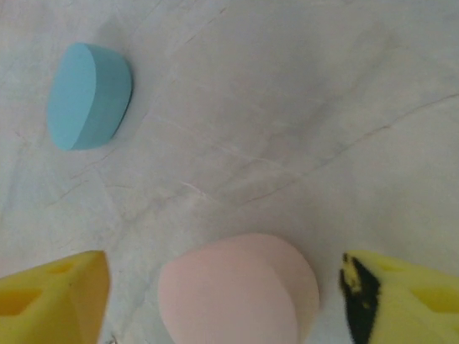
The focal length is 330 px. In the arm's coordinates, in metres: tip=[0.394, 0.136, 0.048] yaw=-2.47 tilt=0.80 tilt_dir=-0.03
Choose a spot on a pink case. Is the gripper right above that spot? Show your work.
Pink case: pixel (240, 277)
Where the gripper would land: (246, 257)
Gap right in the image ~ -0.003 m
Gap up in the image ~ -0.007 m
Image right, in the arm's axes = (cos(yaw), sin(yaw)) = (cos(-2.47), sin(-2.47)) = (-0.783, -0.622)
Image up, in the arm's axes = (-sin(yaw), cos(yaw)) = (0.622, -0.783)
Move = gap right * image right + gap up * image up = -0.003 * (-0.783, -0.622) + (-0.007) * (0.622, -0.783) = (-0.002, 0.007) m
Target = tip + move = (0.394, 0.136) + (-0.002, 0.007) = (0.392, 0.143) m
Distance to move = sqrt((-0.002)**2 + 0.007**2) = 0.007 m
Lined up (within 0.02 m)? 0.007 < 0.02, so yes
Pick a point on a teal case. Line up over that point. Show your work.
Teal case: pixel (88, 95)
Where the gripper would land: (246, 257)
Gap right in the image ~ -0.089 m
Gap up in the image ~ 0.060 m
Image right, in the arm's axes = (cos(yaw), sin(yaw)) = (cos(-2.47), sin(-2.47)) = (-0.783, -0.622)
Image up, in the arm's axes = (-sin(yaw), cos(yaw)) = (0.622, -0.783)
Move = gap right * image right + gap up * image up = -0.089 * (-0.783, -0.622) + 0.060 * (0.622, -0.783) = (0.107, 0.008) m
Target = tip + move = (0.394, 0.136) + (0.107, 0.008) = (0.501, 0.144) m
Distance to move = sqrt(0.107**2 + 0.008**2) = 0.107 m
Lined up before the move (within 0.02 m)? 0.107 >= 0.02, so no
